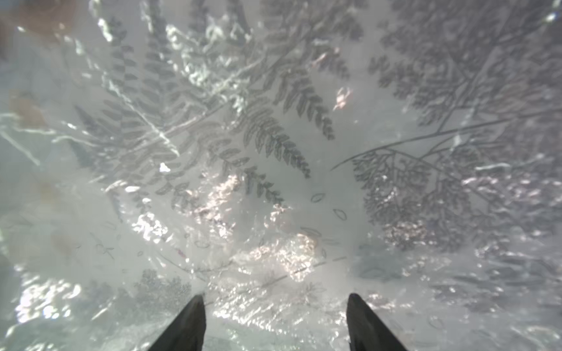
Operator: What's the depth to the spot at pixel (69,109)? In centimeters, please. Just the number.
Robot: 10.9
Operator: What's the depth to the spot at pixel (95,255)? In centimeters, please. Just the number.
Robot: 13.9
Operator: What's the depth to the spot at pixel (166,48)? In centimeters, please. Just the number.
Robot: 9.2
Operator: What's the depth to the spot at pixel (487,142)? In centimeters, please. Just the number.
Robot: 8.3
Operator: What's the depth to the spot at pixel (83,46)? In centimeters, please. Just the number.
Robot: 9.8
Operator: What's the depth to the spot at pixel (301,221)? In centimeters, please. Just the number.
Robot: 10.5
